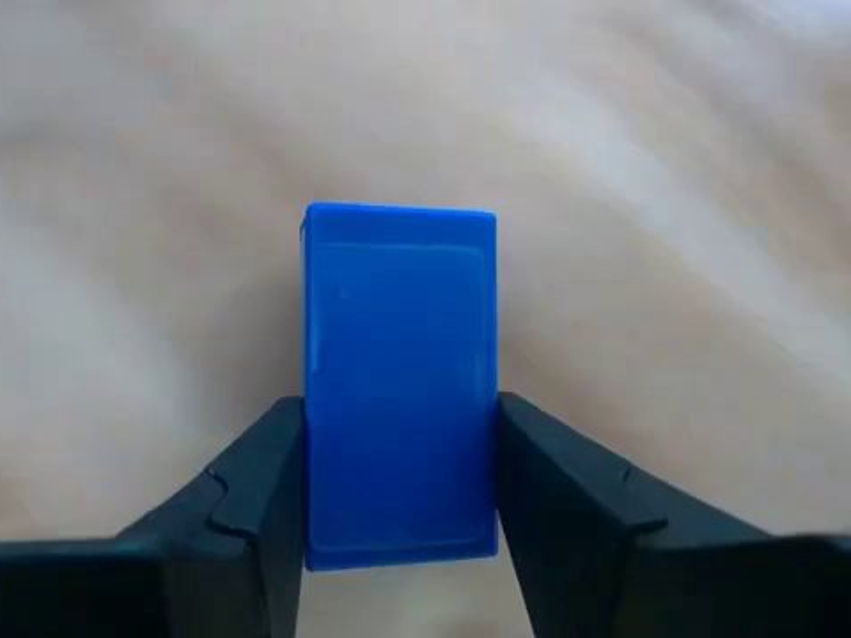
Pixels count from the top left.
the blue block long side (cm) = 6.0
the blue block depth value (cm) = 9.9
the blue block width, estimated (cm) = 3.2
